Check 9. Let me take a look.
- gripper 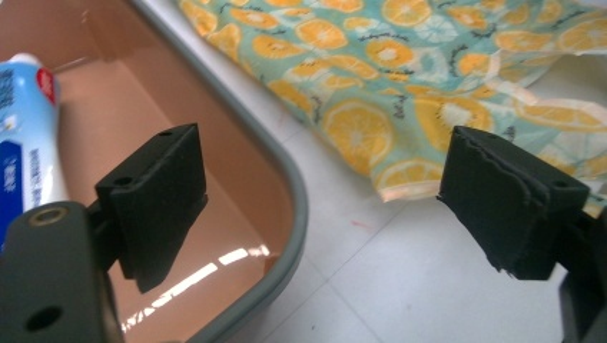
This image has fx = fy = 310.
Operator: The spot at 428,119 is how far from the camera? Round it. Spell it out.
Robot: Seventeen centimetres
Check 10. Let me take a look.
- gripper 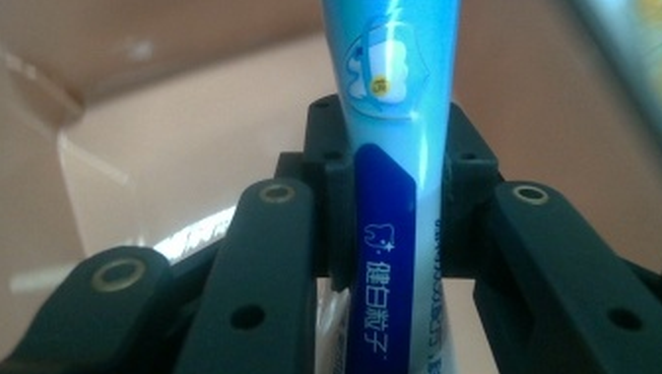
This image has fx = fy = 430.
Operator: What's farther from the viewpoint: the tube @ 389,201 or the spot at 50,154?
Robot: The spot at 50,154
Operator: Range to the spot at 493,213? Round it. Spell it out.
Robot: Eight centimetres
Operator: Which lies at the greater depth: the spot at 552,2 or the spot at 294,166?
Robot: The spot at 552,2
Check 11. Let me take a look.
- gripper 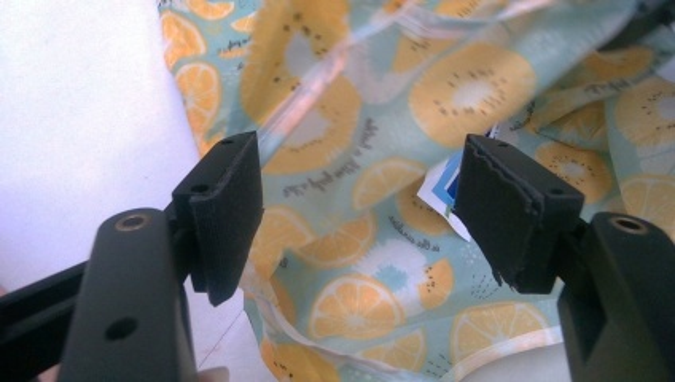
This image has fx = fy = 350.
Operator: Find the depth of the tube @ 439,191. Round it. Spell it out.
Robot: Nineteen centimetres
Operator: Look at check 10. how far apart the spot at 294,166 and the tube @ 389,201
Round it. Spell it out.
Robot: Two centimetres
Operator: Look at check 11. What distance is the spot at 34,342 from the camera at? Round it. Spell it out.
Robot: Six centimetres
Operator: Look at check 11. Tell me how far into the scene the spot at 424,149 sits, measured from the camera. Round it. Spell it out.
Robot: Sixteen centimetres
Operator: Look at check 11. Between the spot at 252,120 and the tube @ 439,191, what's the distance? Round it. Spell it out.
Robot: Eleven centimetres
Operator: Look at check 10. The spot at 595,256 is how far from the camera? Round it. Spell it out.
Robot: Six centimetres
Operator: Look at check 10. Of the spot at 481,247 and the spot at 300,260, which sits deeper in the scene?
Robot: The spot at 481,247
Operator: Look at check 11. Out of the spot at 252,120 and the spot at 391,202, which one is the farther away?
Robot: The spot at 391,202
